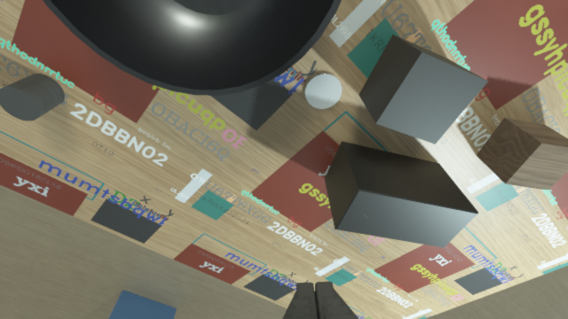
### Quick one: lateral offset from the jaws to the cube at (525, 154)? Report lengths in inches. Reply in plain English.
It comes to 5.8 in to the right.

### The gripper tips — how far from the point at (386, 81)? Report lengths in inches. Reply in plain English.
The point at (386, 81) is 4.6 in away.

### Please estimate how far the cube at (418, 90) lies ahead of the gripper tips along its pointing axis. Report lengths in inches. Reply in plain English.
2.8 in.

### Moving forward 7.4 in along where it's aimed, does the hand stay short of the cylinder at (31, 97)?
no

